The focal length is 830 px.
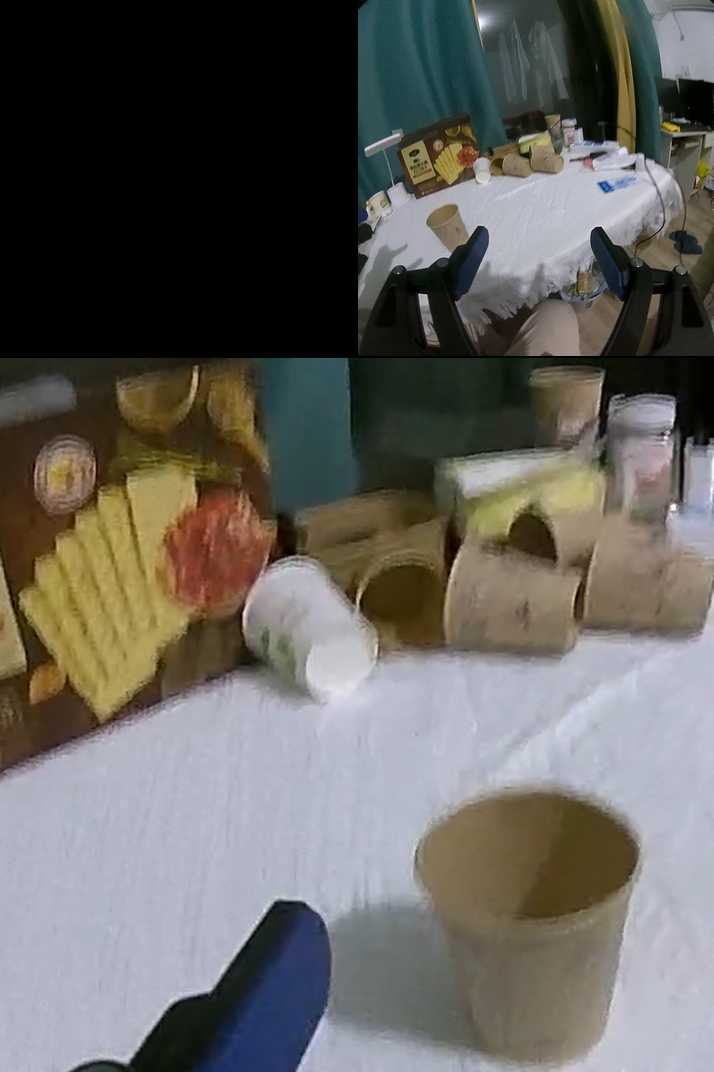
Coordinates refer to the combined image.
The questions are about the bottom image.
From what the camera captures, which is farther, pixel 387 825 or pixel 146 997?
pixel 387 825

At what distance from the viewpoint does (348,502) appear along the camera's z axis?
743 mm

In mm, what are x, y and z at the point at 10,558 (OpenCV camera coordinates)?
(-224, -93, 487)

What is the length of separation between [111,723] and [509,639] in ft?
0.932

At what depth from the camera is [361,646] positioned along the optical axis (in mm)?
557

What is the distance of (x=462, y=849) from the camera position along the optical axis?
11.70 inches

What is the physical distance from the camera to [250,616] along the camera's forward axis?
0.585m

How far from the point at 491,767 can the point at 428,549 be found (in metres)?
0.258

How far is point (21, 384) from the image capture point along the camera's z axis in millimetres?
452

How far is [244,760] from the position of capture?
509 mm

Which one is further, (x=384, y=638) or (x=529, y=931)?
(x=384, y=638)

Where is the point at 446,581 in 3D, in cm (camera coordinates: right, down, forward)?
(6.1, -9.2, 57.1)

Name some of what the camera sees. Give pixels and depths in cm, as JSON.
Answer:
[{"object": "white tablecloth", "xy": [97, 931], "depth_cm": 39.2}, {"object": "brown paper cup", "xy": [532, 934], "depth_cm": 23.8}, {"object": "cracker box", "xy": [30, 560], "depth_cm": 49.6}]

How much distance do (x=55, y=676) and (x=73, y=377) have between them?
19.0cm

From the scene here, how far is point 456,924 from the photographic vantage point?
0.252 metres

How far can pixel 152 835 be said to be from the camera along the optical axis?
455mm

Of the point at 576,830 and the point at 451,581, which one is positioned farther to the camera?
the point at 451,581

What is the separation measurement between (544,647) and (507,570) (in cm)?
5.8
